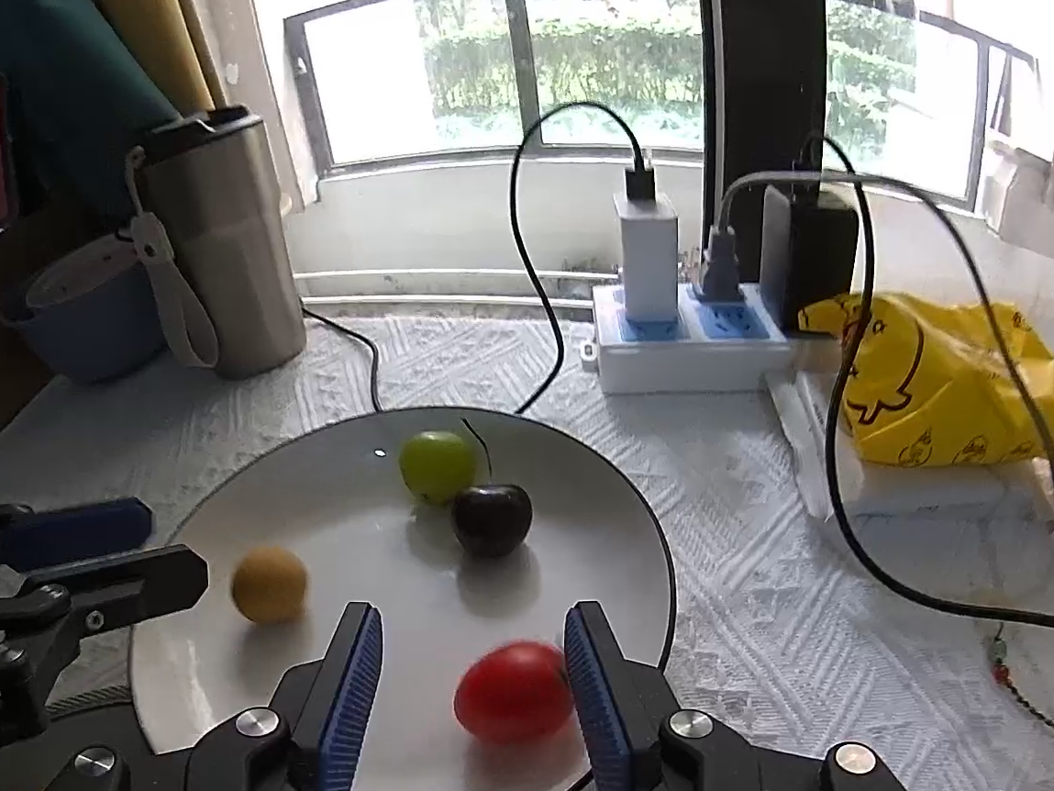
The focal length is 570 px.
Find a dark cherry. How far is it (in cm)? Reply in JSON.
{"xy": [492, 518], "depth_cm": 18.7}
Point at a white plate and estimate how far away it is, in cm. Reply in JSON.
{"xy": [295, 510], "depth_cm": 22.1}
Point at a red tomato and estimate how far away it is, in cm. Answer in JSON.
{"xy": [512, 691], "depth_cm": 13.1}
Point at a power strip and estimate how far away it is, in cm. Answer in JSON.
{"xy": [691, 331], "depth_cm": 25.4}
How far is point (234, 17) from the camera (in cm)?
127.0
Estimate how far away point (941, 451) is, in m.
0.16
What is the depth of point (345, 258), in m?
1.91
